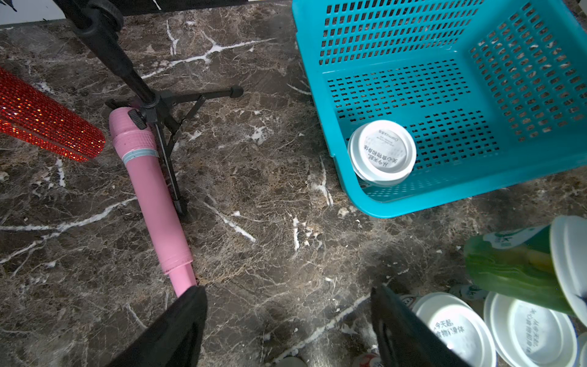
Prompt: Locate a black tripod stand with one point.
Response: [159, 105]

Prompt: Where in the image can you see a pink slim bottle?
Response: [152, 190]

